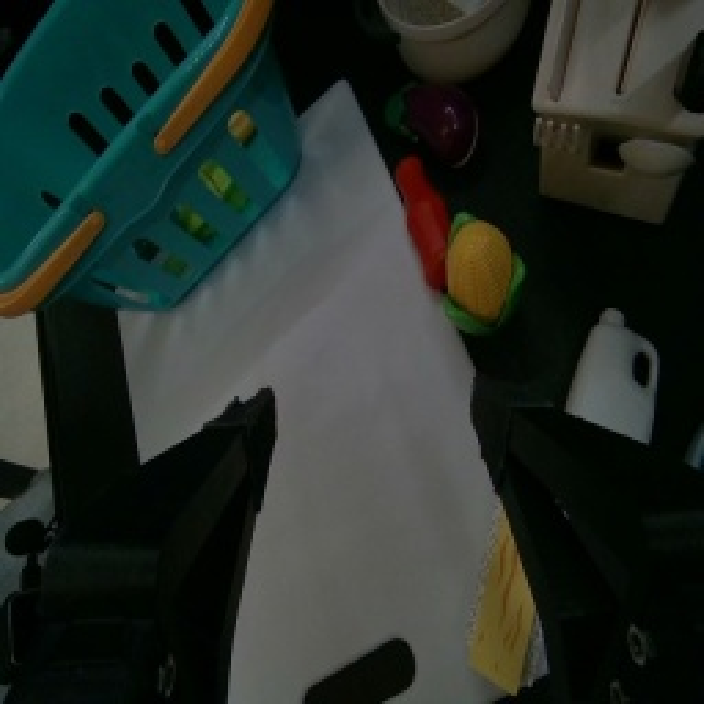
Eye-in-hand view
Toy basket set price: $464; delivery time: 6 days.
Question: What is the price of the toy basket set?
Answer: $464

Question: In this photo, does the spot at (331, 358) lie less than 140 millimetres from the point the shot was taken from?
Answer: nope

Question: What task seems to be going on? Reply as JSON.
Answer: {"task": "robot gripper handling toy food and kitchen items on a table"}

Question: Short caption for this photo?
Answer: Gripper above a table of toy groceries

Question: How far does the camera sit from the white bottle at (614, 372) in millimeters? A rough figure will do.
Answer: 218

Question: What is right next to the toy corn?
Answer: A red bottle-shaped toy is right next to the corn.

